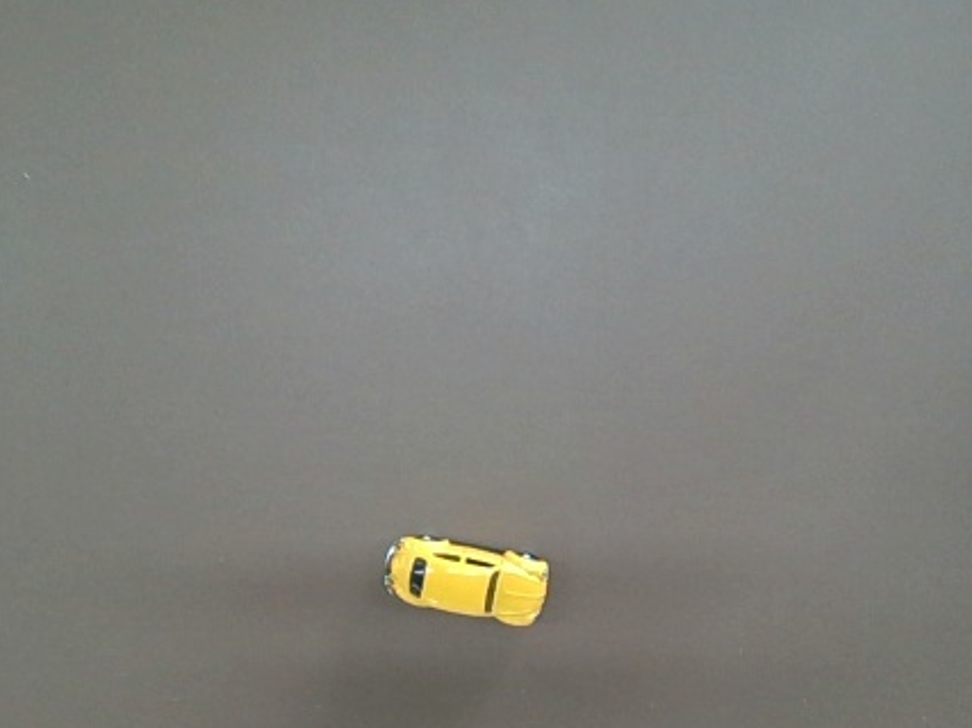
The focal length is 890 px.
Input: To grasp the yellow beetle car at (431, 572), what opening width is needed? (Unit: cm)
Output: 4.7
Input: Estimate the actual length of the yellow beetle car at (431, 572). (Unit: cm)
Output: 10.8
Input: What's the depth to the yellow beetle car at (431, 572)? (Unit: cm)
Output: 58.1
